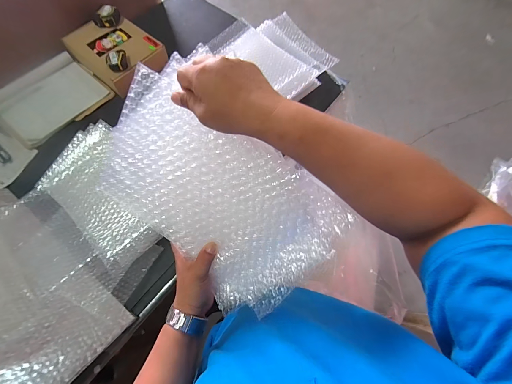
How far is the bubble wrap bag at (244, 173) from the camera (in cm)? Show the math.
Opposite edges: (137, 68), (328, 259)
Physical size ≈ 34.2 cm
Size in pixels = √((328 - 137)² + (259 - 68)²) = 270 px
Focal length ≈ 250 px
Depth = focal length × physical size / size in pixels = 250 × 34.2 / 270 = 31.7 cm
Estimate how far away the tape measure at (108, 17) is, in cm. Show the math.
Opposite edges: (93, 17), (121, 17)
Physical size ≈ 9.3 cm
Size in pixels = 121 - 93 = 28 px
Depth = focal length × physical size / size in pixels = 250 × 9.3 / 28 = 83.0 cm
